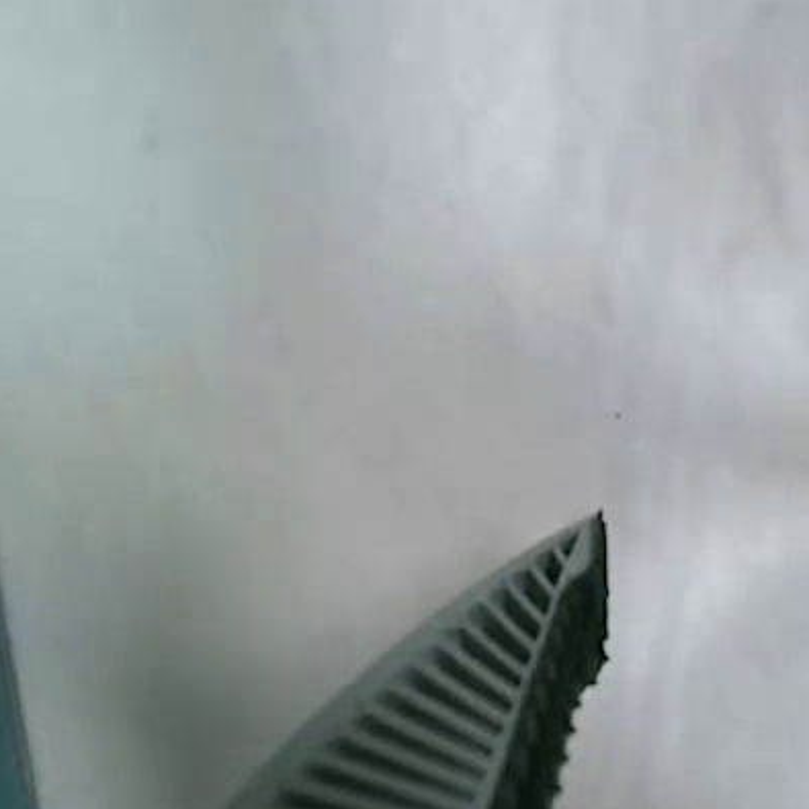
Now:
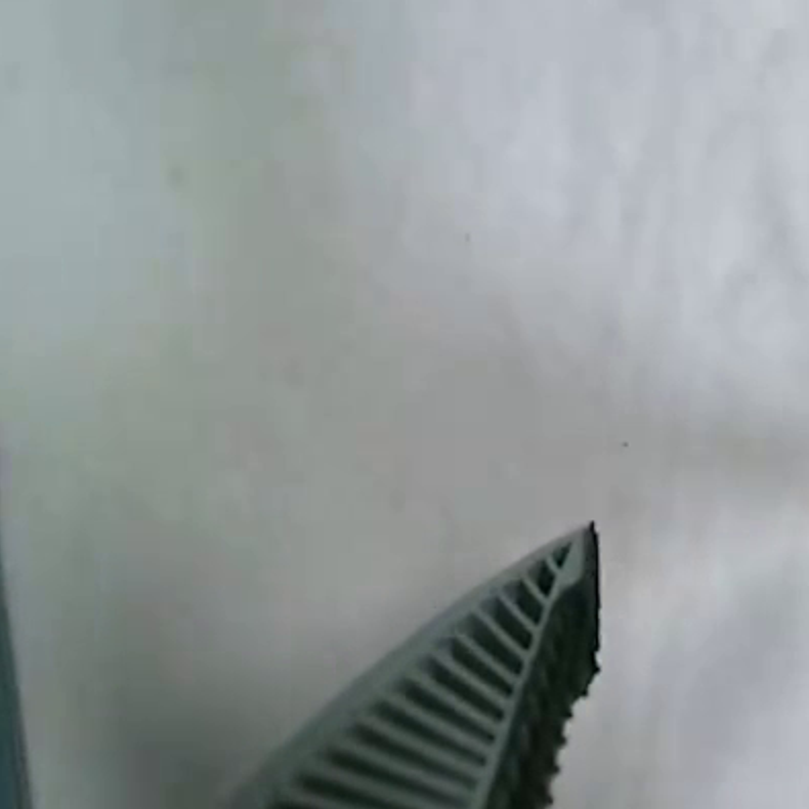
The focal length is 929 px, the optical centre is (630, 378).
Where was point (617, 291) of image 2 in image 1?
[608, 265]
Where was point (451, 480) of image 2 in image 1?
[446, 462]
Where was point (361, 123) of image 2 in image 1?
[343, 100]
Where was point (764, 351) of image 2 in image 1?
[761, 322]
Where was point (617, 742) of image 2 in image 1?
[621, 724]
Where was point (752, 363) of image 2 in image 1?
[749, 335]
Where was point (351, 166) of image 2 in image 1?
[334, 144]
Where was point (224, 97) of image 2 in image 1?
[204, 77]
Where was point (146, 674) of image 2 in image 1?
[148, 664]
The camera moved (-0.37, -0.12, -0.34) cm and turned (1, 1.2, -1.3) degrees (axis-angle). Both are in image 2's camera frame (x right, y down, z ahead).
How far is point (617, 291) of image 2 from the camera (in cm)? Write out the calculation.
Same point in image 1: (608, 265)
Lens distortion: small
Without the rotation = (608, 265) rotated by (-1, -1.2, 1.3) degrees = (591, 281)
Parallax in x = 591 - 617 = -26 px
Pixels from centre = 591 - 630 = -39 px
Depth = (focal length * move right - pixels from centre * move ahead) / parallax = (929 * (-0.37) - (-39) * (-0.34)) / (-26) = (-343.73 - 13.26) / (-26) = -356.99 / (-26) = 13.7 cm
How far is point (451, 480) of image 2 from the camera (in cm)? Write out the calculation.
Same point in image 1: (446, 462)
Lens distortion: small
Without the rotation = (446, 462) rotated by (-1, -1.2, 1.3) degrees = (423, 474)
Parallax in x = 423 - 451 = -28 px
Pixels from centre = 423 - 630 = -207 px
Depth = (focal length * move right - pixels from centre * move ahead) / parallax = (929 * (-0.37) - (-207) * (-0.34)) / (-28) = (-343.73 - 70.38) / (-28) = -414.11 / (-28) = 14.8 cm
